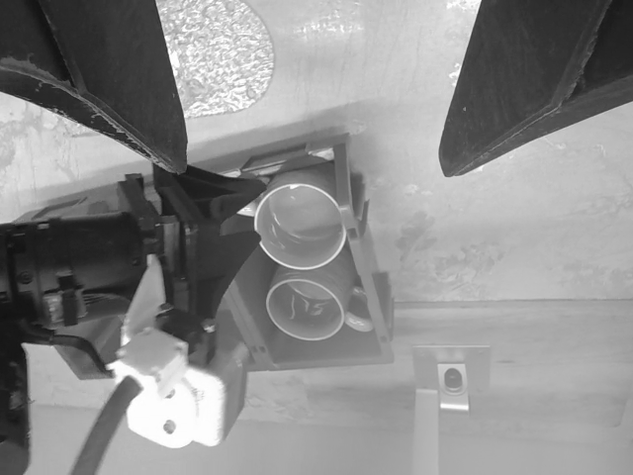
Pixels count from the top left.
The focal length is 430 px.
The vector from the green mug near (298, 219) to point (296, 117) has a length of 11.0 cm.
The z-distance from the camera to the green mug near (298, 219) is 47.7 cm.
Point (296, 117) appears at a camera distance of 45.5 cm.
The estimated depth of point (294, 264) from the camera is 43.4 cm.
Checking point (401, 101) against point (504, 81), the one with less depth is point (504, 81).
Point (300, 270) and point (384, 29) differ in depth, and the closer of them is point (384, 29).
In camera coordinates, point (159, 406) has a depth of 16.6 cm.
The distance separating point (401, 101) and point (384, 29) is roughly 7.0 cm.
